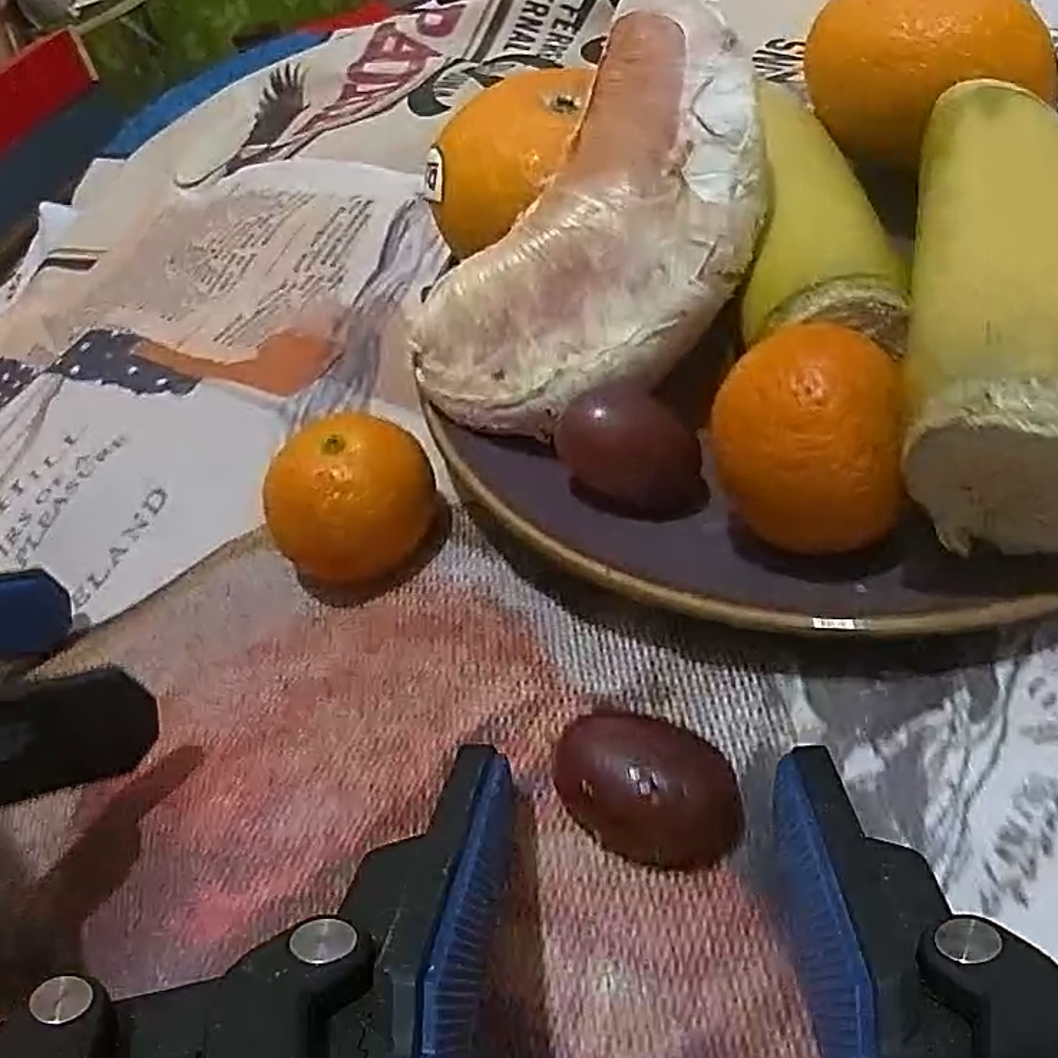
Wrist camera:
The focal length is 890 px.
Which way, left or right in the camera's view, would the loose dark purple fruit at pixel x=648, y=787 move if kicked on the side turned away from the mandarin at pixel x=350, y=496?
Left
When the mandarin at pixel x=350, y=496 is spotted before the loose dark purple fruit at pixel x=648, y=787 during a straight side-to-side glance across the photo, toward which side, right or left, is the glance moving?
Right
If the photo is cropped starting at the lower edge, would the loose dark purple fruit at pixel x=648, y=787 be removed before the mandarin at pixel x=350, y=496?
Yes
Scanning the photo from top to bottom, which of the mandarin at pixel x=350, y=496 or the loose dark purple fruit at pixel x=648, y=787 would you reach first?
The mandarin
